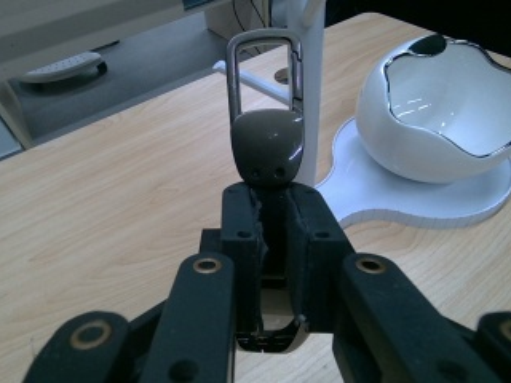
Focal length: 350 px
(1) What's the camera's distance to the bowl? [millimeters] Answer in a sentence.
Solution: The distance from the camera to the bowl is 338 millimetres.
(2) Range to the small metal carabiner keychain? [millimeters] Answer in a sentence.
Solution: Along the camera's viewing axis, the small metal carabiner keychain is 110 millimetres out.
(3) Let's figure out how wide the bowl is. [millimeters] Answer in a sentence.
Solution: Width-wise, the bowl comes in at 123 millimetres.
